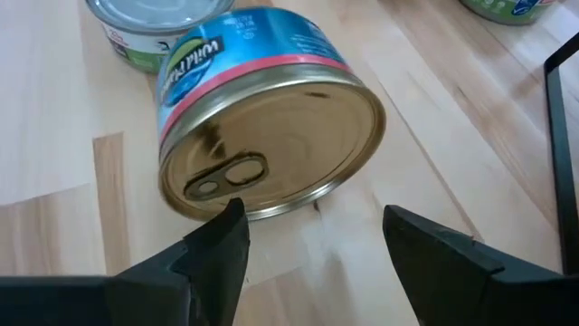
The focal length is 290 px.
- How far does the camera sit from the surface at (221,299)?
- 3.1 in
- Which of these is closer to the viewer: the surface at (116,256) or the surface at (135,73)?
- The surface at (116,256)
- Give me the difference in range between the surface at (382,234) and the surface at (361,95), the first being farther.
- 2.2 in
